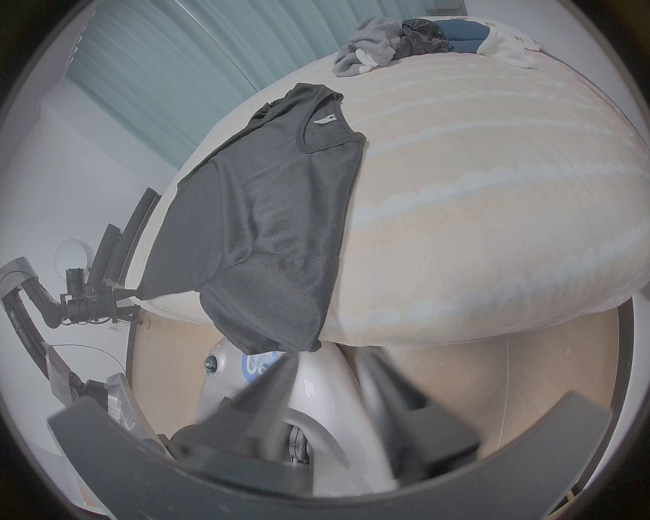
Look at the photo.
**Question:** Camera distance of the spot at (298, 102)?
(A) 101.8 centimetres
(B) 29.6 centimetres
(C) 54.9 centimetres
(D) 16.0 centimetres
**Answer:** (B) 29.6 centimetres

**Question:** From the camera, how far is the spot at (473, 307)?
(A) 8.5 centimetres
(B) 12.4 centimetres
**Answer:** (A) 8.5 centimetres

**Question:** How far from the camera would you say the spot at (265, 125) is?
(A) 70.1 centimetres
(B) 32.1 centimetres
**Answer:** (B) 32.1 centimetres

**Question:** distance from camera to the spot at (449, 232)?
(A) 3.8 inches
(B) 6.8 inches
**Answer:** (A) 3.8 inches

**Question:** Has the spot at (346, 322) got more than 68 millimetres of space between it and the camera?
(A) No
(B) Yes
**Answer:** (B) Yes

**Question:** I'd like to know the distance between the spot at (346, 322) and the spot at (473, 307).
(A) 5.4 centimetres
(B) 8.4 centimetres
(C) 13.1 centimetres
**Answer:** (B) 8.4 centimetres

